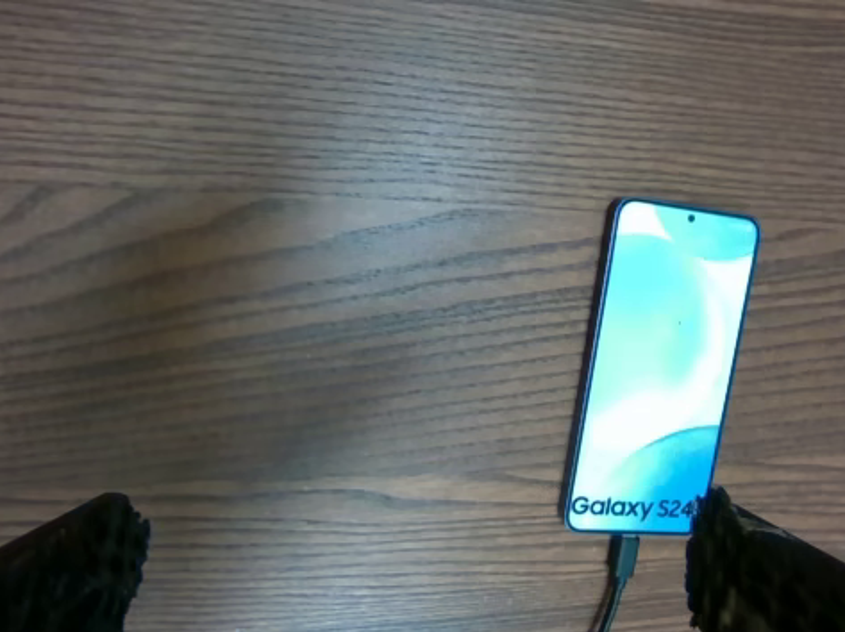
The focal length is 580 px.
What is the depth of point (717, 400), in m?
0.28
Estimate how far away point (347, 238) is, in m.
0.24
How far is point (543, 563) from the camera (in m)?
0.28
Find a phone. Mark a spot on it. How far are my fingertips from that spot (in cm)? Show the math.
Where the fingertips would meet: pixel (418, 527), depth: about 9.5 cm
Phone: pixel (677, 266), depth: about 26.5 cm
Forward = object depth - fingertip depth = 26.5 - 9.5 = 17.0 cm
Right of the fingertips: about 11.8 cm
Down from the fingertips: about -5.9 cm
Total distance = sqrt(forward^2 + right^2 + down^2) = sqrt(17.0^2 + 11.8^2 + (-5.9)^2) = 21.5 cm
